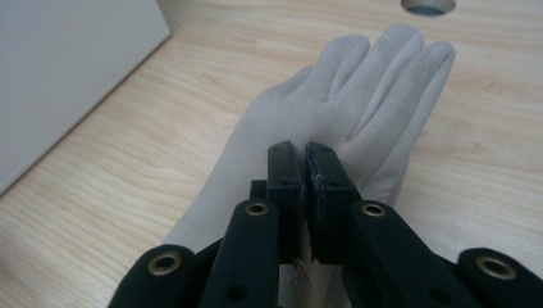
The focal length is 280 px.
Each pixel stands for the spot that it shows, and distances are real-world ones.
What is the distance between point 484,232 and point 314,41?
0.201 meters

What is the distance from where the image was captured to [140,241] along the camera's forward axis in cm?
17.4

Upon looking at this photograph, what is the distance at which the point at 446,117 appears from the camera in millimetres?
195

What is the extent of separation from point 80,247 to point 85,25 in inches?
6.71

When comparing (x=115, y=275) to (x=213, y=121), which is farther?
(x=213, y=121)

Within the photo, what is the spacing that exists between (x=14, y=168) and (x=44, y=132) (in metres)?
0.033

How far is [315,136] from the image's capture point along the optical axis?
110 millimetres

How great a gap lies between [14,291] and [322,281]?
0.196 m

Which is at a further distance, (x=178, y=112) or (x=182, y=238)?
(x=178, y=112)

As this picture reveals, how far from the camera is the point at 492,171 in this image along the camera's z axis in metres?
0.169

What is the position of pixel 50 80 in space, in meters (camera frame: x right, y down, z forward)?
(-0.169, -0.056, 0.211)

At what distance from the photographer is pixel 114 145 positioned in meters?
0.222

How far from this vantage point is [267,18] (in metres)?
0.296

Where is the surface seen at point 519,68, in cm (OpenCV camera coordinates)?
(19.0, -6.5, 21.1)

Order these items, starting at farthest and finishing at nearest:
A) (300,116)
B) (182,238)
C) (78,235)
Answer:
(78,235)
(182,238)
(300,116)

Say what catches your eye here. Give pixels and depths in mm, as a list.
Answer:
- white open box (63, 71): 218 mm

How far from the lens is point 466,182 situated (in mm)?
167

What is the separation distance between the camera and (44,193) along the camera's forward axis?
205mm
